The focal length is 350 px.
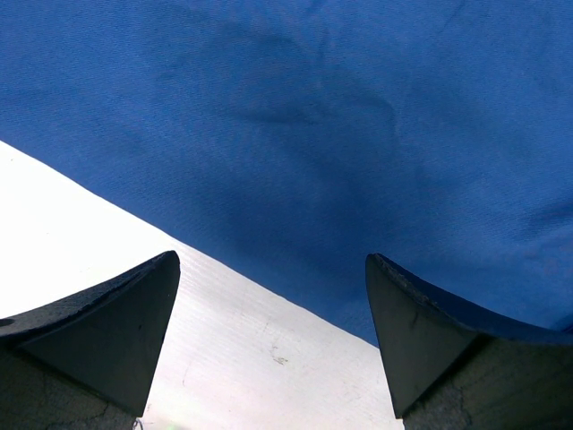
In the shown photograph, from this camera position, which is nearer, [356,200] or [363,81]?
[363,81]

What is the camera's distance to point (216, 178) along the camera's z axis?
7.65 inches

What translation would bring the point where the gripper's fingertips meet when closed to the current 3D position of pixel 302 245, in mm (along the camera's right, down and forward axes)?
(15, -1, 57)

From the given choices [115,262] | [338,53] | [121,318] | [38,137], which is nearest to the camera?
[121,318]

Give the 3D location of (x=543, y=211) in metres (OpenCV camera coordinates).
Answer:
(0.139, -0.004, 0.186)

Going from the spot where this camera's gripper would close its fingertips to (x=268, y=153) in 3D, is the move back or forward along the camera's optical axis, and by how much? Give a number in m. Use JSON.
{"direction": "forward", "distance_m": 0.037}

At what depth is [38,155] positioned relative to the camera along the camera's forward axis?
19.7cm

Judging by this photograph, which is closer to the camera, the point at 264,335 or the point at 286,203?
the point at 286,203

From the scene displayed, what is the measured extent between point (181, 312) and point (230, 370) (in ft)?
0.188

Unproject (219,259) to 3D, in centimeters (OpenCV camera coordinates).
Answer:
(-3.9, 2.4, 21.4)

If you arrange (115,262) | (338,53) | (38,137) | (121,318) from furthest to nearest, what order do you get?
(115,262) → (38,137) → (338,53) → (121,318)

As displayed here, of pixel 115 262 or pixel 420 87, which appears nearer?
pixel 420 87

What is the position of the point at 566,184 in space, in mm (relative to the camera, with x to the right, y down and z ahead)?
(146, -18, 180)

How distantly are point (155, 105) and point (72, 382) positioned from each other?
5.64 inches

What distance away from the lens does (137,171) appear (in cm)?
19.6

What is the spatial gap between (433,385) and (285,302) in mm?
147

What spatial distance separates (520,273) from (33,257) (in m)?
0.302

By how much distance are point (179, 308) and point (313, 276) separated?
93 millimetres

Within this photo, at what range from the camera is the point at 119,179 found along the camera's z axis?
0.652 ft

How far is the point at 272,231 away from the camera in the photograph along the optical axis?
0.204 metres

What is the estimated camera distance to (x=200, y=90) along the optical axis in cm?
17.7

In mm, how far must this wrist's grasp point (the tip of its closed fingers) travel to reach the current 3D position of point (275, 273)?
67

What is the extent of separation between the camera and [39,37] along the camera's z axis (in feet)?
0.569

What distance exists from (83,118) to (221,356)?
173mm

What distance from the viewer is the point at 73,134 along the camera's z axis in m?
0.191

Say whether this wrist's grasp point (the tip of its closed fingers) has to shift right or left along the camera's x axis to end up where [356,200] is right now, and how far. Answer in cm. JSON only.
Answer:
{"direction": "right", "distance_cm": 4.4}

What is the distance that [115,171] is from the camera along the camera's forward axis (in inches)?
7.76
